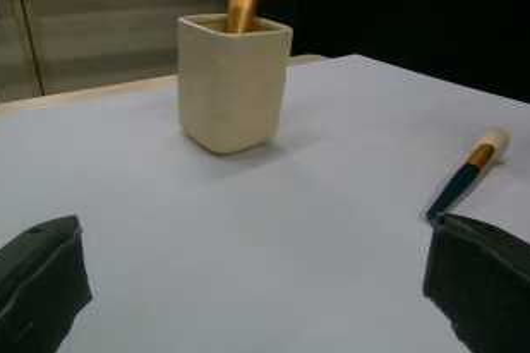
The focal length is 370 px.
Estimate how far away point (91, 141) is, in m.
0.361
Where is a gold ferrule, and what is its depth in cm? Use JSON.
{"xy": [240, 19], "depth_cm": 33.7}
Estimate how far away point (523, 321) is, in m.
0.067
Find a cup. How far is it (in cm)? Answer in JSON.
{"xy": [232, 64], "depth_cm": 29.5}
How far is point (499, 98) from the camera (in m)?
0.544
